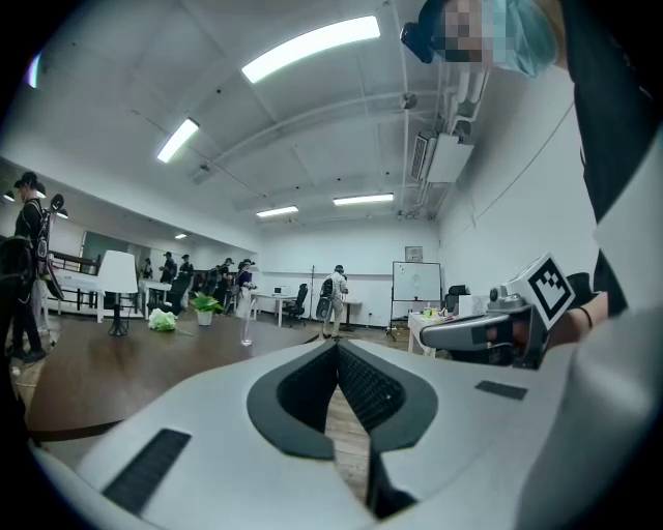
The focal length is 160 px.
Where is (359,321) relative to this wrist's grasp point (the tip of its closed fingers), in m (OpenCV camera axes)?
(0.718, 1.554, 4.039)

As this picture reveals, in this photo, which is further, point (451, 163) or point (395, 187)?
point (395, 187)

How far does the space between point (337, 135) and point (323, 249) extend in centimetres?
302.3

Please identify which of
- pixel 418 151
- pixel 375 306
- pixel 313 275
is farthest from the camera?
pixel 313 275

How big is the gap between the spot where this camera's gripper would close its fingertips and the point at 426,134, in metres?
2.565

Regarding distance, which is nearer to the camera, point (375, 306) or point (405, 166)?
point (405, 166)

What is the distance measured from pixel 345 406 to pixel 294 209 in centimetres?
366.3

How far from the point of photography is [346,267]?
4361 millimetres

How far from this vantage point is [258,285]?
5.220 m

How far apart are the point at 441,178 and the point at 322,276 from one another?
12.111 feet

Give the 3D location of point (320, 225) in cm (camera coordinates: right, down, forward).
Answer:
(-40.5, -119.1, 475.6)

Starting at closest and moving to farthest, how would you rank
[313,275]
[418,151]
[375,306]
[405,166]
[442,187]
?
[418,151], [405,166], [442,187], [375,306], [313,275]

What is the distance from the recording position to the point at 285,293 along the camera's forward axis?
4505 millimetres

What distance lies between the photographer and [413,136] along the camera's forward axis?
1965 mm

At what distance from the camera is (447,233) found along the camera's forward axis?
3.106 m

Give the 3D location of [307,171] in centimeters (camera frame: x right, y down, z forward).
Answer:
(-55.6, -193.6, 298.2)

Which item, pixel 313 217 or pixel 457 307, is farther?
pixel 313 217

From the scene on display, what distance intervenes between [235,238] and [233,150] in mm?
2802

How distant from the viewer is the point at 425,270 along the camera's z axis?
3369 millimetres

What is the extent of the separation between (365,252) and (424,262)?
1601 mm

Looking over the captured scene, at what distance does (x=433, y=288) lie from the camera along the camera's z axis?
329.1 cm

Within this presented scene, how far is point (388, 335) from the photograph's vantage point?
131.10 inches

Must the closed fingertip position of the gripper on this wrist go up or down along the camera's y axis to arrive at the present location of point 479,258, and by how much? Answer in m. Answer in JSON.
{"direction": "up", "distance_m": 0.133}

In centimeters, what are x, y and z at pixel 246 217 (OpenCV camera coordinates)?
(-295.8, -154.3, 477.9)

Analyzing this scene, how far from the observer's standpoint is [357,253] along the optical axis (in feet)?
14.151

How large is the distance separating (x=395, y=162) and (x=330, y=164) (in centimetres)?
126.3

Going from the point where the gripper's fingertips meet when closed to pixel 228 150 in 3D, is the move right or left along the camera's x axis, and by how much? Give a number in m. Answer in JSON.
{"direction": "left", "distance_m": 2.028}
